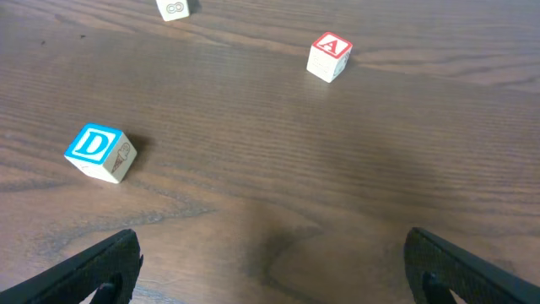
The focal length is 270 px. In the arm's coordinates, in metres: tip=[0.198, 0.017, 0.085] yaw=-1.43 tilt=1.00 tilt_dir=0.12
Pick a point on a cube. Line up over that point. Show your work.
Cube: at (99, 152)
Going straight down, the gripper lands at: (262, 287)
Error right in the image ≈ -0.115 m
Error up in the image ≈ 0.079 m
Image right, in the arm's axes = (cos(yaw), sin(yaw)) = (cos(-1.43), sin(-1.43)) = (0.140, -0.990)
Image up, in the arm's axes = (-sin(yaw), cos(yaw)) = (0.990, 0.140)
Move = error right * image right + error up * image up = -0.115 * (0.140, -0.990) + 0.079 * (0.990, 0.140) = (0.062, 0.125) m
New position = tip + move = (0.198, 0.017) + (0.062, 0.125) = (0.260, 0.142) m
Distance to move = sqrt(0.062^2 + 0.125^2) = 0.140 m
Lined up before the move (within 0.02 m)? 0.140 >= 0.02, so no
